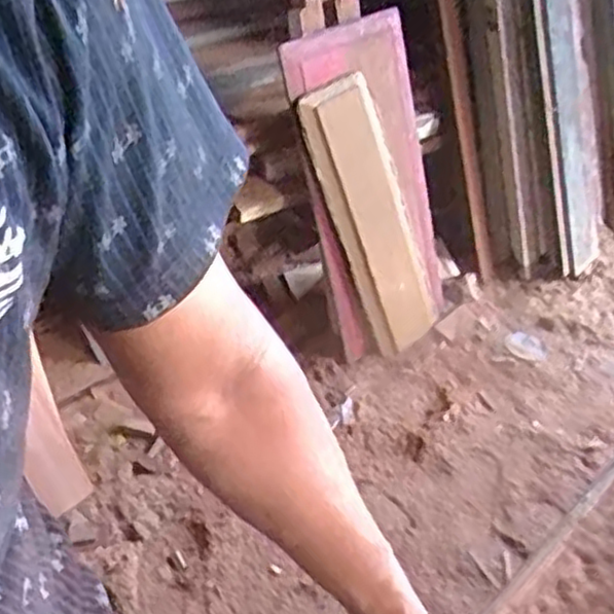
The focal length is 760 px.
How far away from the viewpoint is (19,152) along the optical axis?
0.790ft

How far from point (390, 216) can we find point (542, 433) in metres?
0.602

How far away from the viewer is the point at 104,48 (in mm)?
260

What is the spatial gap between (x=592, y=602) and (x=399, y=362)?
1.162 metres

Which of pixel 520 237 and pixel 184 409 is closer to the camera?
pixel 184 409

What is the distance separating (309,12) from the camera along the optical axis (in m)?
1.539

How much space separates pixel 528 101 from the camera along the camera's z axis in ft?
5.905

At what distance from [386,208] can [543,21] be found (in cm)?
51.1

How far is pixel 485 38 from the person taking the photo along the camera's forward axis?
5.594 feet

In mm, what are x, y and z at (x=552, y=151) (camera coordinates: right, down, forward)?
(592, -374, 1851)

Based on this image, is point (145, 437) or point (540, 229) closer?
point (145, 437)

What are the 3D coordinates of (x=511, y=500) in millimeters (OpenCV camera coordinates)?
(423, 400, 1572)

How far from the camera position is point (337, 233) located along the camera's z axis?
1707 millimetres

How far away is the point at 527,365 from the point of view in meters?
1.853

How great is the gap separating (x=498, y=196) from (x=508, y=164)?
8.9cm

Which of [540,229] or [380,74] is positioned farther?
[540,229]

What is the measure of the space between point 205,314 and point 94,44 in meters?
0.155

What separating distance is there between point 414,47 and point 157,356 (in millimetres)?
1635

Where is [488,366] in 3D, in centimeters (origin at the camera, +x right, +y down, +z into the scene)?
(44.5, 14.7, 187.6)

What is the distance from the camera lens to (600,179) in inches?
79.59

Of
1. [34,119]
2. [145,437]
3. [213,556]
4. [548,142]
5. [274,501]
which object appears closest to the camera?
[34,119]

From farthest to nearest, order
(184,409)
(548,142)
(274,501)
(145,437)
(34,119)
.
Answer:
(548,142) → (145,437) → (274,501) → (184,409) → (34,119)

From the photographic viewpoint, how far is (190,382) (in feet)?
1.340
